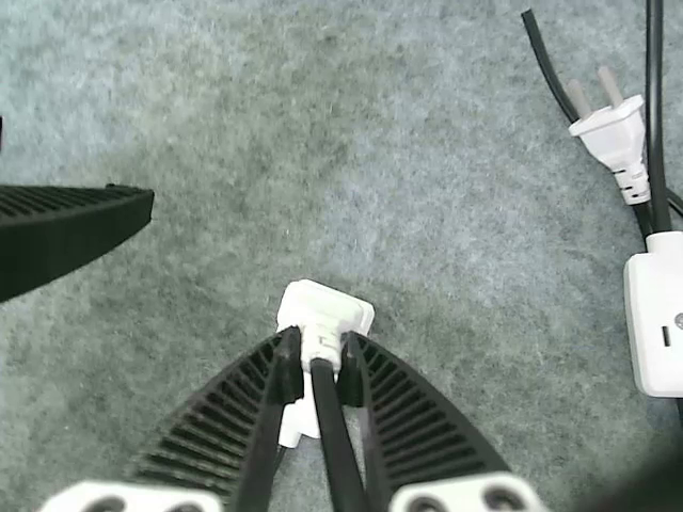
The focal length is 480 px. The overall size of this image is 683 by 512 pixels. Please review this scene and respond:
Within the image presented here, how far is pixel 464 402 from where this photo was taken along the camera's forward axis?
0.180m

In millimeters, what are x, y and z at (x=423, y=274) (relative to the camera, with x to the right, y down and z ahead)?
(28, 7, 187)

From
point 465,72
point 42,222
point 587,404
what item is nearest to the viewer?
point 42,222

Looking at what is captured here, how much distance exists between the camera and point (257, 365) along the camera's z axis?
0.371ft

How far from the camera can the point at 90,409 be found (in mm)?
179

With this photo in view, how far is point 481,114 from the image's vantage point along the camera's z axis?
198 millimetres

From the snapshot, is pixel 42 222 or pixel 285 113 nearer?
pixel 42 222

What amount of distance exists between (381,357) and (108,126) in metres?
0.154

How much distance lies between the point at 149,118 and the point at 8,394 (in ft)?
0.388

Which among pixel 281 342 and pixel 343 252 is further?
pixel 343 252

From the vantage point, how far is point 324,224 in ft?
0.623

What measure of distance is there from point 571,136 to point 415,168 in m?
0.065

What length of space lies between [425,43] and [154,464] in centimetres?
18.6

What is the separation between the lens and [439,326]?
18.3 cm

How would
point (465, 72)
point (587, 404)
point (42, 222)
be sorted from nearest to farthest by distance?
point (42, 222) < point (587, 404) < point (465, 72)

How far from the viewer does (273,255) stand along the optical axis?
0.188m

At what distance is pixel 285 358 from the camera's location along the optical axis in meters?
0.114

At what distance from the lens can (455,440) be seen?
3.47 inches

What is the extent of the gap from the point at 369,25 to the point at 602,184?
11.6 cm

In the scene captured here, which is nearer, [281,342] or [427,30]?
[281,342]

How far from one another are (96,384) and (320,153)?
12.3 cm

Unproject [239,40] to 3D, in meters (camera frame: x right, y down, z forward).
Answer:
(-0.047, -0.091, 0.203)

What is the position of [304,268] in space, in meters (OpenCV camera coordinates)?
(-0.019, 0.005, 0.187)
